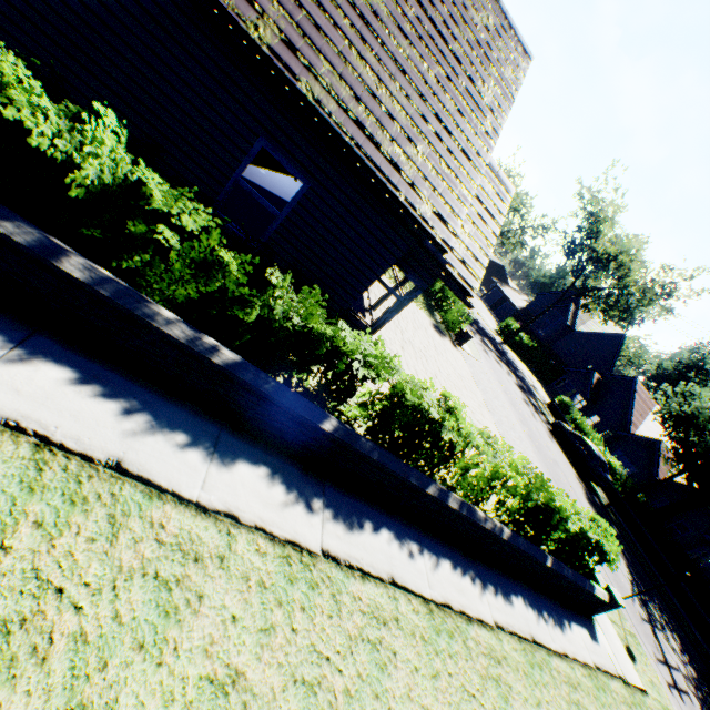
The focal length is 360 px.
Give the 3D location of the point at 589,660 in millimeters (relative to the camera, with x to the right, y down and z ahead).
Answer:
(5251, 6840, 7945)

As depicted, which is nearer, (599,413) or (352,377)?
(352,377)

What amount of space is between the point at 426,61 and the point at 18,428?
8405 mm

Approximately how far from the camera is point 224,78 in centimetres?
520

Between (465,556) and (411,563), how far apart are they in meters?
1.89

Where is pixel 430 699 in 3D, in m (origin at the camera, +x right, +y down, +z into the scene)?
(0.94, 4.25, 4.38)

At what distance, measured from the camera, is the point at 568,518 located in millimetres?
7793

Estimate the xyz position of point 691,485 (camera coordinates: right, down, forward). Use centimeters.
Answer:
(1984, 768, 2092)

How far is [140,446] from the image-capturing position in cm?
377

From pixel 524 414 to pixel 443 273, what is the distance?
17744 millimetres

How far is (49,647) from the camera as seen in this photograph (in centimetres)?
246

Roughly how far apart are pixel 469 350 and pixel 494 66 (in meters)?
15.4

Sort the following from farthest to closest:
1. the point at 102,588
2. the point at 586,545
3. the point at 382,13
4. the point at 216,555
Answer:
the point at 586,545 > the point at 382,13 > the point at 216,555 > the point at 102,588

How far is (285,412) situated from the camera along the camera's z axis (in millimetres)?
4941

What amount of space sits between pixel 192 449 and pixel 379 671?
3378 millimetres

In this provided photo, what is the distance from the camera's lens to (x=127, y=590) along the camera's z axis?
295cm

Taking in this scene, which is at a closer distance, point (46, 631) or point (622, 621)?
point (46, 631)

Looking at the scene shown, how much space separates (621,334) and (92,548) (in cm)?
5727

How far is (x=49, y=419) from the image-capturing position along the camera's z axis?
3.32 meters

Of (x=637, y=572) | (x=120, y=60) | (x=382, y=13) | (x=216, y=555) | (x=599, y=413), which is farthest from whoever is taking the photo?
(x=599, y=413)

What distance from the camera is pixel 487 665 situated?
5.48m

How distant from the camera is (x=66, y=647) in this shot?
251 cm

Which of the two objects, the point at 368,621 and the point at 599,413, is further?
the point at 599,413
